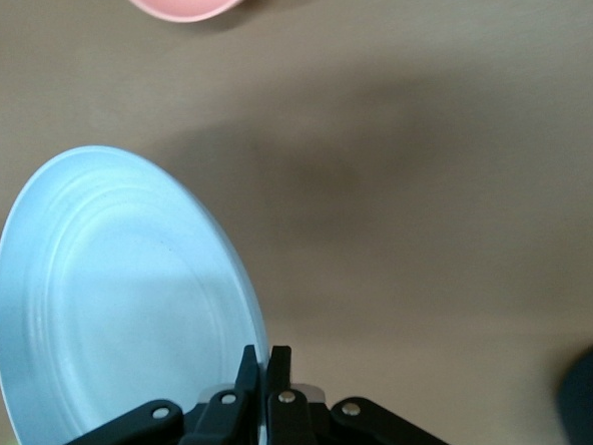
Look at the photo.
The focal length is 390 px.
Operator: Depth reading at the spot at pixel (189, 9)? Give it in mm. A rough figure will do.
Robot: Roughly 295 mm from the viewpoint.
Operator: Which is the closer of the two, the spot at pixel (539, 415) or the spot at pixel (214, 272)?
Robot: Looks like the spot at pixel (214, 272).
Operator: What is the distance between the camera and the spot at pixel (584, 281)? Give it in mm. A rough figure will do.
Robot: Its depth is about 298 mm.
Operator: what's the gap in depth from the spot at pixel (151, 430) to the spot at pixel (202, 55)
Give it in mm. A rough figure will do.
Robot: My estimate is 230 mm.
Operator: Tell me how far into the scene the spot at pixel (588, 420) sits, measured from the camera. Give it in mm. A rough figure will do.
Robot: I'd say 277 mm.
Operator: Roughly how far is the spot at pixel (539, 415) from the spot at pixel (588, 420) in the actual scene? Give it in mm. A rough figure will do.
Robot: Best guess: 82 mm.
